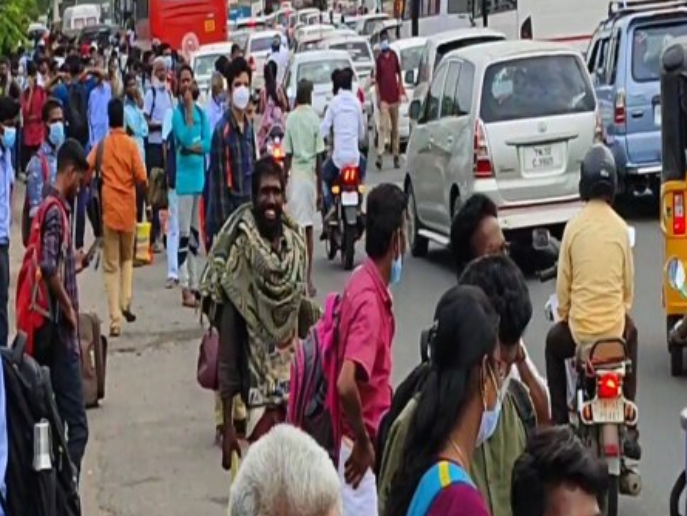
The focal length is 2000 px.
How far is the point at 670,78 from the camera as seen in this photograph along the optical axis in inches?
559

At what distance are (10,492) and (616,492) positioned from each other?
4.67 m

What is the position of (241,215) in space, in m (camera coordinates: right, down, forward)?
(-0.45, -0.19, 8.92)

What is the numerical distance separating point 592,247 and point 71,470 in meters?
4.03

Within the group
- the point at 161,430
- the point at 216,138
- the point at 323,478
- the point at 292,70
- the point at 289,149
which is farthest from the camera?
the point at 292,70

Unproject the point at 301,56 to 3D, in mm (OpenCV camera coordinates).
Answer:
(-637, -3079, 30536)

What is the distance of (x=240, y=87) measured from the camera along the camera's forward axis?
1616 centimetres

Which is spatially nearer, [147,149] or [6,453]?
[6,453]

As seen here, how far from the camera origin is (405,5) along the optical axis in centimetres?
5250

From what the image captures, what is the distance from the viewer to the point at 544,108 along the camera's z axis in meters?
18.8

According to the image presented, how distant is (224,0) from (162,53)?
2703 cm

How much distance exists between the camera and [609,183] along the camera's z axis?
961 cm

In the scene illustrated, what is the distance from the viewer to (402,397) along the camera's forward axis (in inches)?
221

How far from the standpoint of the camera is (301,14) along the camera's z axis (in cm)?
6894

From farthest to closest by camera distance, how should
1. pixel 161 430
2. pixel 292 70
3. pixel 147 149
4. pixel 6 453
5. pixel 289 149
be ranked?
pixel 292 70 → pixel 147 149 → pixel 289 149 → pixel 161 430 → pixel 6 453

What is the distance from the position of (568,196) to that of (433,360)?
45.7ft

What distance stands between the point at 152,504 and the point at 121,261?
5524mm

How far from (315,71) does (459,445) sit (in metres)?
26.1

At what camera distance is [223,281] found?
8.86 metres

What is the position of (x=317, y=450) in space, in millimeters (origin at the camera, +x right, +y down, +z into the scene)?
(-48, 351, 3664)

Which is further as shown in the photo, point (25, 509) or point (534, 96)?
point (534, 96)

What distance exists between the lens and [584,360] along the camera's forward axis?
9485 millimetres

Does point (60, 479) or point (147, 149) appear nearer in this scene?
point (60, 479)
